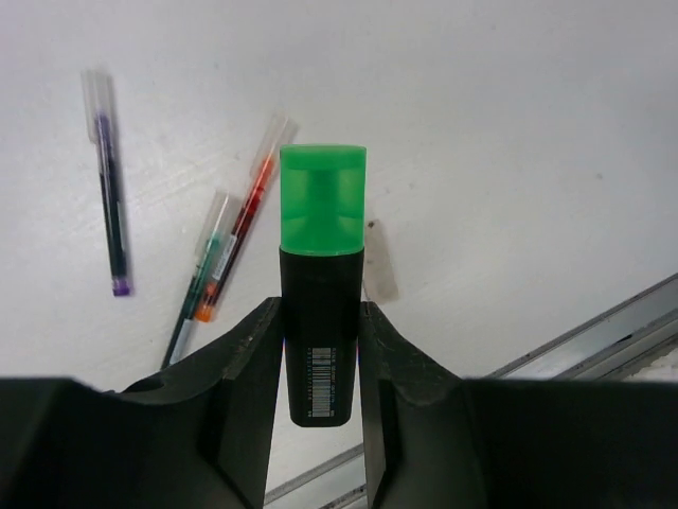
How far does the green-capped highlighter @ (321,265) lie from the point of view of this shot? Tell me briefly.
0.126 m from the camera.
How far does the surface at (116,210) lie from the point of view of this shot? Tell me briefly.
0.257 m from the camera.
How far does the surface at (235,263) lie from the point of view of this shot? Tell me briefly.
0.269 m from the camera.
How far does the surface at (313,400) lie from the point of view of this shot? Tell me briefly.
0.149 m from the camera.
